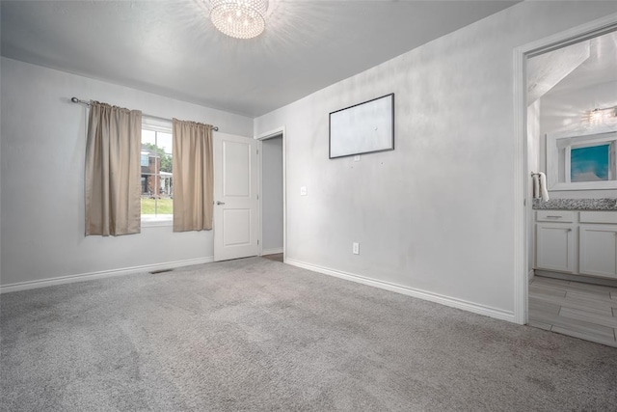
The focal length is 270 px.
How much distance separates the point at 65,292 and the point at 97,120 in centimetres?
202

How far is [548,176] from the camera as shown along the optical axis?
3.93 m

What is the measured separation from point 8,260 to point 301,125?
371 cm

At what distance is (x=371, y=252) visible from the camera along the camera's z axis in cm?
306

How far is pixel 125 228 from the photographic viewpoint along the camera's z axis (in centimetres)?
351

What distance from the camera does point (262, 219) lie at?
499 centimetres

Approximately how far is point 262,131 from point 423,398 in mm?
4341

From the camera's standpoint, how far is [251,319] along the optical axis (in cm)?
214

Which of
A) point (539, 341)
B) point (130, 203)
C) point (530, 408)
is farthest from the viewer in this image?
point (130, 203)

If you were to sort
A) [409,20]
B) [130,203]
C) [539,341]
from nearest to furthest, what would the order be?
[539,341], [409,20], [130,203]

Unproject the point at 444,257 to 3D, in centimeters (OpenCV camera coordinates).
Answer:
(125, 47, 246)

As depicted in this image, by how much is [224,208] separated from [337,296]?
2.55m

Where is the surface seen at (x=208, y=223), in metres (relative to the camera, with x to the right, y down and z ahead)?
(-1.57, 0.27, 4.25)

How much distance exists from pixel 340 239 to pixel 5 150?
3.77m

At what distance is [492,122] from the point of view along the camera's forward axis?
86.0 inches

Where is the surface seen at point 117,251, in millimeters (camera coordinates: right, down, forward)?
(-2467, 584, 3477)

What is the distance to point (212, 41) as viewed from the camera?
8.33ft

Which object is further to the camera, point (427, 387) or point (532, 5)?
point (532, 5)

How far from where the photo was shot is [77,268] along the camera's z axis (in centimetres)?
322

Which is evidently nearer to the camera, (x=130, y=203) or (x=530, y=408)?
(x=530, y=408)

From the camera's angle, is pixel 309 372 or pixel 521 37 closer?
pixel 309 372

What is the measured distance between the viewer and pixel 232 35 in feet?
6.82

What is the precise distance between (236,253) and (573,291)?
4.34 meters
